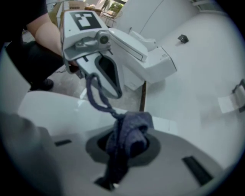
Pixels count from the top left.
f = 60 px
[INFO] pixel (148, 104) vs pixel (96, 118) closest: Pixel (96, 118)
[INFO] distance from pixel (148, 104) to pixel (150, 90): 23.4 centimetres
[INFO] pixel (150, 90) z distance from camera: 83.7 centimetres
